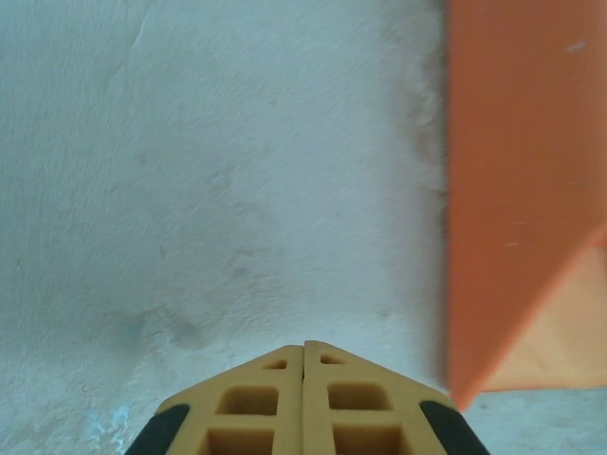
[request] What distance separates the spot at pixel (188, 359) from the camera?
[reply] It's 13.1 cm away.
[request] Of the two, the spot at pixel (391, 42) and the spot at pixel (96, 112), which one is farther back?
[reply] The spot at pixel (391, 42) is the more distant one.
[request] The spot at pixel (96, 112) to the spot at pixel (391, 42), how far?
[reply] Approximately 11.7 cm.
